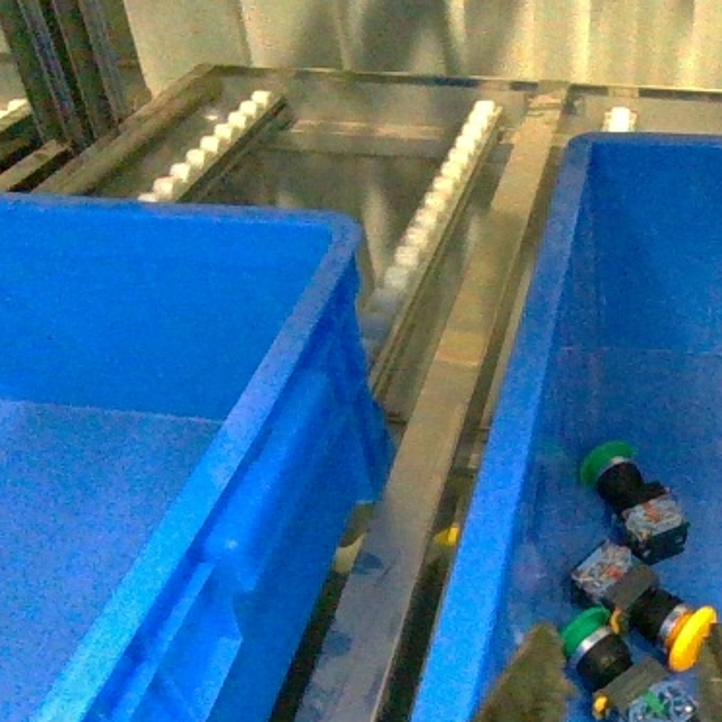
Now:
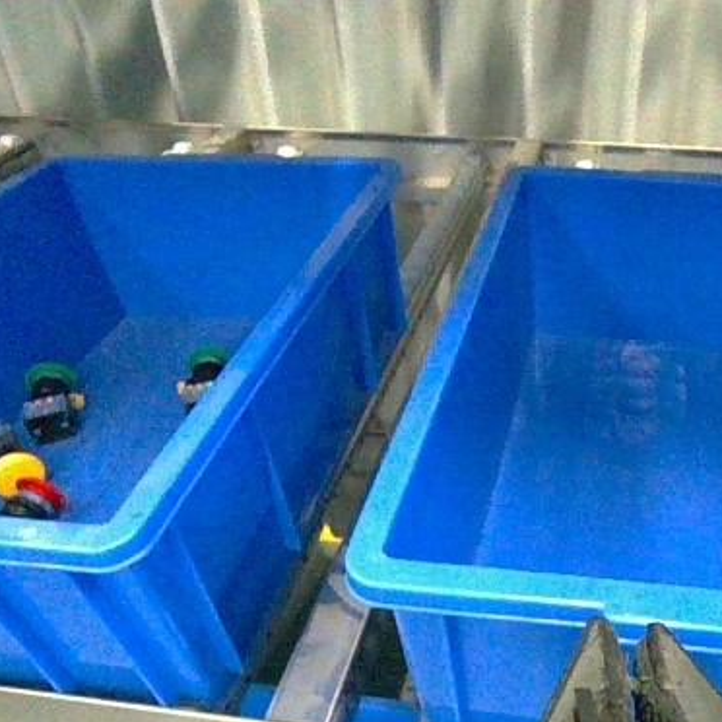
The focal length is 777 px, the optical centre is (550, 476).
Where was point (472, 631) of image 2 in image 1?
out of view
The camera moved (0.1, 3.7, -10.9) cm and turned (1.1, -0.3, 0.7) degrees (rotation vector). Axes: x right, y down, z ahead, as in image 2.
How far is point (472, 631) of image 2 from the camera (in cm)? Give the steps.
Match in image 1: out of view, so can't triangulate
Depth ≈ 36.1 cm
